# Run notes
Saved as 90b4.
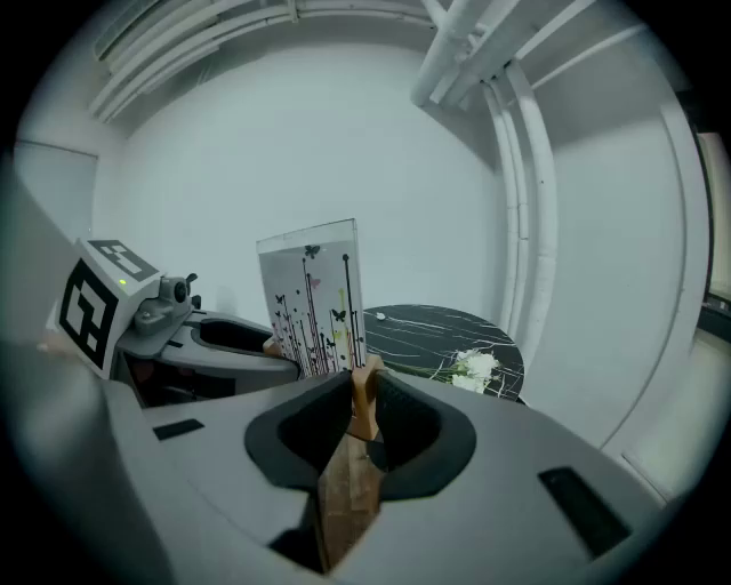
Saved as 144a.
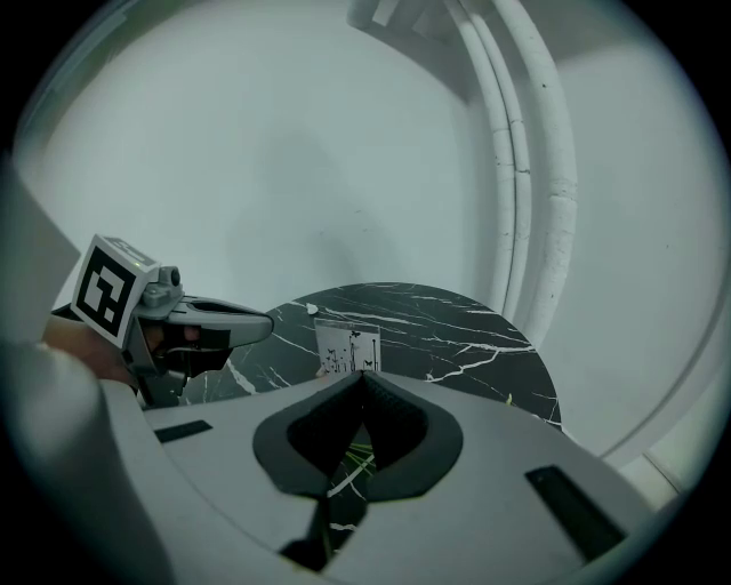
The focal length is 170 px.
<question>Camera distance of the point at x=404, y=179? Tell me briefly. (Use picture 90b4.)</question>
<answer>Depth: 0.834m.</answer>
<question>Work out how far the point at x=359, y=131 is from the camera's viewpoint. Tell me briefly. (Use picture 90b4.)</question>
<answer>Looks like 0.738m.</answer>
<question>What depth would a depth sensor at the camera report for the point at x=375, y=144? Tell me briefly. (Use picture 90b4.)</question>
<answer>Around 0.770m.</answer>
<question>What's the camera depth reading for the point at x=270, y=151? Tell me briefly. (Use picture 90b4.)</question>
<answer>It's roughly 0.688m from the lens.</answer>
